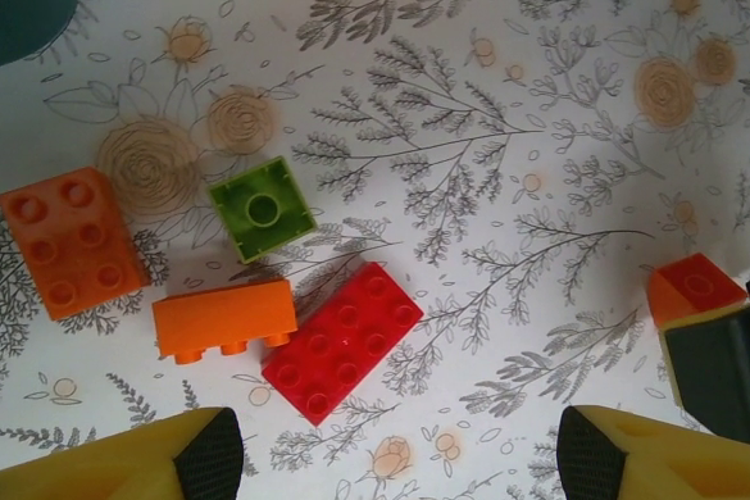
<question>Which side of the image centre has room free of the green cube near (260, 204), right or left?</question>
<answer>Right.</answer>
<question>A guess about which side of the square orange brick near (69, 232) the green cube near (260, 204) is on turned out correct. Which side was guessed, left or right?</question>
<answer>Right.</answer>
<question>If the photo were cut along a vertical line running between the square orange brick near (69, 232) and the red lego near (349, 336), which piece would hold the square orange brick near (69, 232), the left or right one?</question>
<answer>Left.</answer>
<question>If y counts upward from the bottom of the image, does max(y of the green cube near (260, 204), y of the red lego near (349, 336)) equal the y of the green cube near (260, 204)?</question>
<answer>Yes.</answer>
